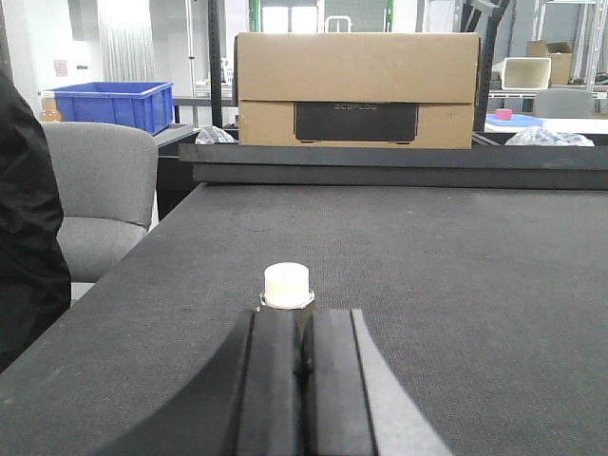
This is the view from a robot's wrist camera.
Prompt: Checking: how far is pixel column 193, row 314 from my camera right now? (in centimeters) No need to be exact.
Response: About 44 cm.

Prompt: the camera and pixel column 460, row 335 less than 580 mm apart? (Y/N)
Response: Y

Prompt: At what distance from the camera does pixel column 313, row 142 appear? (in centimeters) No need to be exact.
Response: Its depth is about 91 cm.

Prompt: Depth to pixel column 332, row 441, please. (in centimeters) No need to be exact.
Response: 7 cm, roughly.

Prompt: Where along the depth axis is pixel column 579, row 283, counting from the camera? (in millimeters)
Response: Looks like 509 mm.

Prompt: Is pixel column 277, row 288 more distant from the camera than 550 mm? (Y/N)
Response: N

